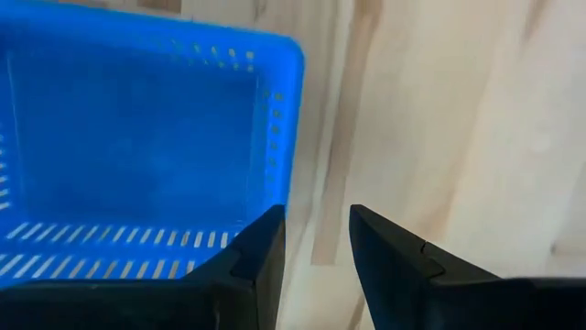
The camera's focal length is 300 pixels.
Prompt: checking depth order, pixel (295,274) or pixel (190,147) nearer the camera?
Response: pixel (190,147)

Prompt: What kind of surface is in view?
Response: a light wood-grain surface

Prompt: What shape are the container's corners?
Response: rounded

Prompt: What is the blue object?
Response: a plastic basket

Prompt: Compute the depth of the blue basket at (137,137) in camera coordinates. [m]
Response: 0.165

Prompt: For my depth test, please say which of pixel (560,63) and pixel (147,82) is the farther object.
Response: pixel (560,63)

